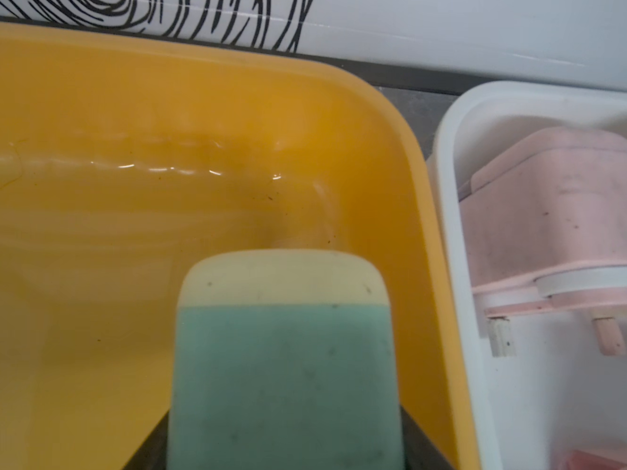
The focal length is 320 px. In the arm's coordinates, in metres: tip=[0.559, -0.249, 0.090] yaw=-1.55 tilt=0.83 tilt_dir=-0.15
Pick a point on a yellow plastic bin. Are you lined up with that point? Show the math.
Yellow plastic bin: at (30, 270)
Going straight down, the gripper lands at: (283, 417)
Error right in the picture ≈ -0.120 m
Error up in the picture ≈ 0.057 m
Picture right, in the arm's axes = (cos(yaw), sin(yaw)) = (cos(-1.55), sin(-1.55)) = (0.021, -1.000)
Picture up, in the arm's axes = (-sin(yaw), cos(yaw)) = (1.000, 0.021)
Move = error right * picture right + error up * picture up = -0.120 * (0.021, -1.000) + 0.057 * (1.000, 0.021) = (0.054, 0.121) m
New position = tip + move = (0.559, -0.249) + (0.054, 0.121) = (0.613, -0.128) m
Distance to move = sqrt(0.054^2 + 0.121^2) = 0.133 m
Lined up (within 0.02 m)? 0.133 >= 0.02, so no
